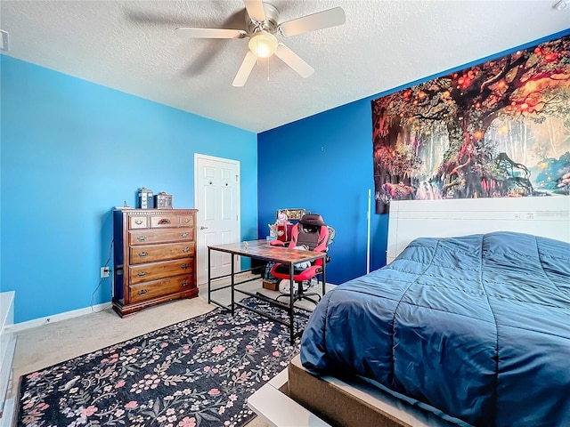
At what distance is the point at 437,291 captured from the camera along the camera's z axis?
132 cm

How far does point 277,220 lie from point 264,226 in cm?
72

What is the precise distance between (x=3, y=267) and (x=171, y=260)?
1498 millimetres

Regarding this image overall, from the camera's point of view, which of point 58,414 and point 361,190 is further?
point 361,190

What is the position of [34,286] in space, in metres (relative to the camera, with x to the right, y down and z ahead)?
(-2.62, 0.77, 2.49)

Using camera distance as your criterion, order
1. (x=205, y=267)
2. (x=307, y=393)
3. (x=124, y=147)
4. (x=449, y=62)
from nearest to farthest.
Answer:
1. (x=307, y=393)
2. (x=449, y=62)
3. (x=124, y=147)
4. (x=205, y=267)

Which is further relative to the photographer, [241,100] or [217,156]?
[217,156]

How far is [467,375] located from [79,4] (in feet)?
10.5

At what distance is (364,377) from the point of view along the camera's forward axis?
1149 mm

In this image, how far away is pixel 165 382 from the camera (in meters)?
1.67

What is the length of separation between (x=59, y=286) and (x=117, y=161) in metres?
1.57

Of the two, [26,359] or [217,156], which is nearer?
[26,359]

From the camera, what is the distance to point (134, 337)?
2.24 m

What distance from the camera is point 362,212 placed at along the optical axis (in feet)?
11.0

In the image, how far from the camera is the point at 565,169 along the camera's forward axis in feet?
6.88

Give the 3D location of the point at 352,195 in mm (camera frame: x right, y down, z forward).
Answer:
(977, -265, 3463)

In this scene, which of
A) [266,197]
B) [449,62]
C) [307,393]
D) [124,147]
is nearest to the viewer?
[307,393]

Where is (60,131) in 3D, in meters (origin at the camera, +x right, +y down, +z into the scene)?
(-2.49, -0.91, 2.64)

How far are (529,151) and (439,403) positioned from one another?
253 centimetres

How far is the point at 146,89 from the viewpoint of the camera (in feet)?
9.86

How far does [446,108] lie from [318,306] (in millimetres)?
2709

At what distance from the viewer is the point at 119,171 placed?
3070 millimetres

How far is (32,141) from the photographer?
2.49 m
